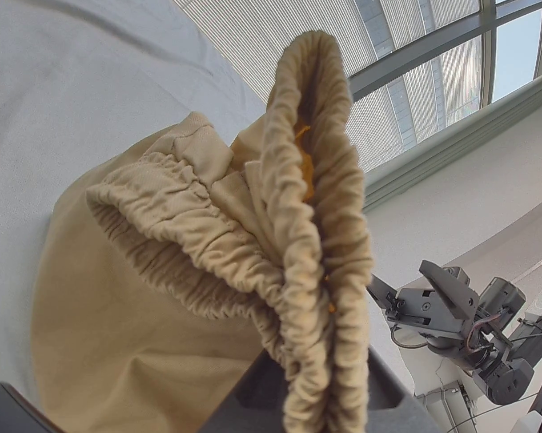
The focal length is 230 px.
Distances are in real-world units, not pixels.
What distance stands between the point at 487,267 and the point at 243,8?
2.922 meters

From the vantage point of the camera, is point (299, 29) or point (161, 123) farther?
point (299, 29)

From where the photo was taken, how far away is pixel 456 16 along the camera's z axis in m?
0.832

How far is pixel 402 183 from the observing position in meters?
1.738

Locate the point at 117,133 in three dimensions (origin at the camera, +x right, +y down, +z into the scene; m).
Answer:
(-0.201, -0.102, 0.264)

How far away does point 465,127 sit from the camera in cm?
131.6

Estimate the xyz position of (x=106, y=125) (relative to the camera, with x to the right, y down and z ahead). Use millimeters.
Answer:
(-212, -109, 252)

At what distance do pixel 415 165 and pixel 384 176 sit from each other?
28.6cm

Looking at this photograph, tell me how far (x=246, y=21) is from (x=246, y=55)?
16.3cm

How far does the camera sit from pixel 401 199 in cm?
182.5

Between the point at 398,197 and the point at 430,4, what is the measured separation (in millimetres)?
1523

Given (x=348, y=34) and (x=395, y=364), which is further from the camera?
(x=348, y=34)

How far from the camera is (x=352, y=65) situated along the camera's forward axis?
112.5 centimetres

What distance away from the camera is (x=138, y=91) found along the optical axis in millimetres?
324

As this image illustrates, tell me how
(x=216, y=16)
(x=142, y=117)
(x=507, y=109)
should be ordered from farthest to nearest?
(x=507, y=109) > (x=216, y=16) > (x=142, y=117)

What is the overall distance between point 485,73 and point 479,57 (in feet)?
0.602

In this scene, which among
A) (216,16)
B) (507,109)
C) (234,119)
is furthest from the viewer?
(507,109)

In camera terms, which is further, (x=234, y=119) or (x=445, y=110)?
(x=445, y=110)

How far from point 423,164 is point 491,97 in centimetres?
97.7

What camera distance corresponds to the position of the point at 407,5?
82.1 cm

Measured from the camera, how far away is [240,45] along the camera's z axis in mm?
947

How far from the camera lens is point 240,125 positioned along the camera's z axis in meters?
0.638

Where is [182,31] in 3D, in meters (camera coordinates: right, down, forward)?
(-0.301, -0.567, 0.587)
